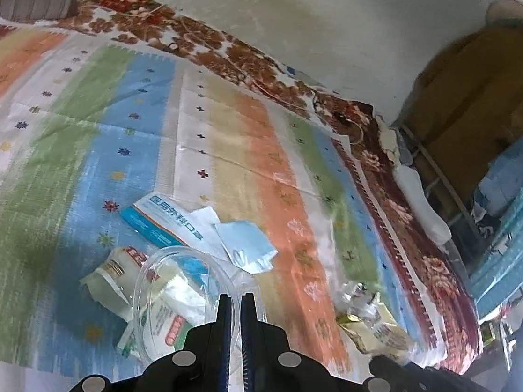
(1) Were the wrist camera rolled upside down about its lens axis, would the blue face mask show up to the right or left of the cream wrapper?
Solution: left
(2) Suppose a light puff of air blows the blue face mask slightly toward the camera's left. Do the blue face mask and the cream wrapper end up further apart or closer together?
Solution: closer together
